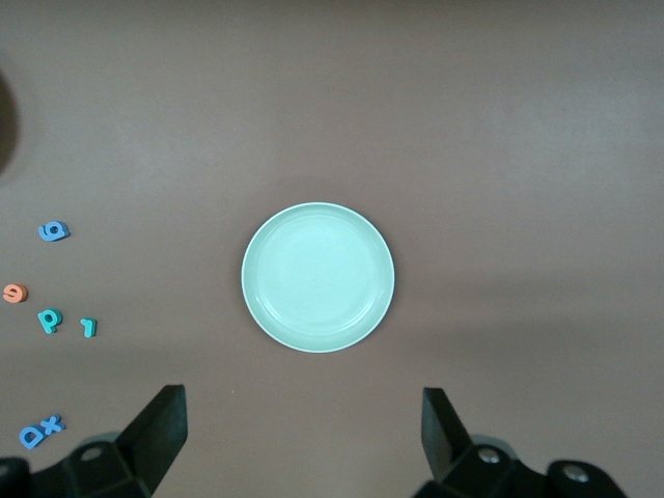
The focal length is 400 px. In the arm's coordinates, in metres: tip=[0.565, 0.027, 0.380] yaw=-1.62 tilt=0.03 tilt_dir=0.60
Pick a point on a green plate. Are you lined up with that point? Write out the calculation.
Green plate: at (316, 265)
Where the gripper would land: (328, 268)
Gap right in the image ~ -0.015 m
Gap up in the image ~ 0.005 m
Image right, in the arm's axes = (cos(yaw), sin(yaw)) = (cos(-1.62), sin(-1.62)) = (-0.049, -0.999)
Image up, in the arm's axes = (-sin(yaw), cos(yaw)) = (0.999, -0.049)
Move = gap right * image right + gap up * image up = -0.015 * (-0.049, -0.999) + 0.005 * (0.999, -0.049) = (0.006, 0.015) m
Goal = tip + move = (0.565, 0.027) + (0.006, 0.015) = (0.571, 0.042) m
Distance to move = sqrt(0.006**2 + 0.015**2) = 0.016 m
Lined up (within 0.02 m)? 0.016 < 0.02, so yes
